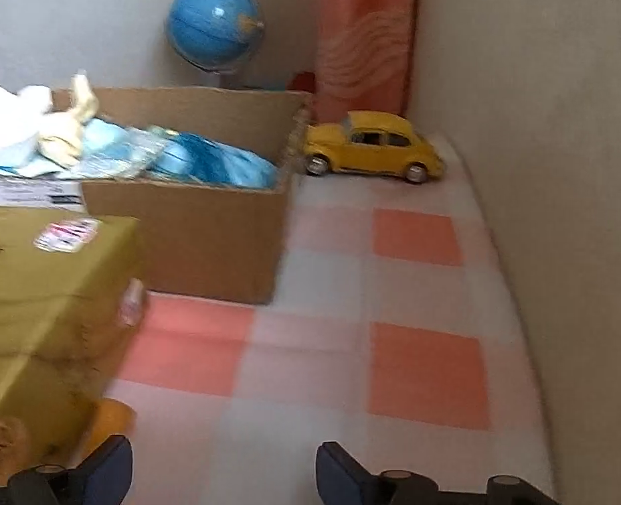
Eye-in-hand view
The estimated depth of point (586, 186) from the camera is 204 mm.
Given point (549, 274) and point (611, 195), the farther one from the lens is point (549, 274).
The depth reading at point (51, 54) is 1171 mm.
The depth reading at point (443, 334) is 237 mm.
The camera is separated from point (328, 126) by 388 mm.
